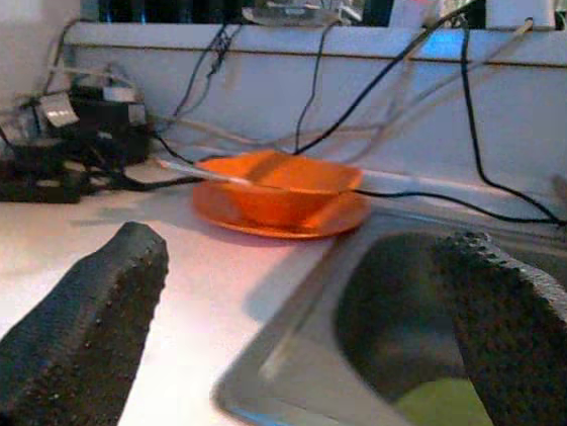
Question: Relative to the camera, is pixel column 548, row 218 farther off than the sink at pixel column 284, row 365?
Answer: Yes.

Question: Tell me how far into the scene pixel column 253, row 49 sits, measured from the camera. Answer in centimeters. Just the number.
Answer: 61.4

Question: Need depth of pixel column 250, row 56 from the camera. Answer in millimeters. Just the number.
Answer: 630

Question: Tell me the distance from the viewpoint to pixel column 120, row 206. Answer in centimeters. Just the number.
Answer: 50.4

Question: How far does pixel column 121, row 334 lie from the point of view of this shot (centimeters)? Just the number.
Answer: 7.0

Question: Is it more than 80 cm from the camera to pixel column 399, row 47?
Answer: No.

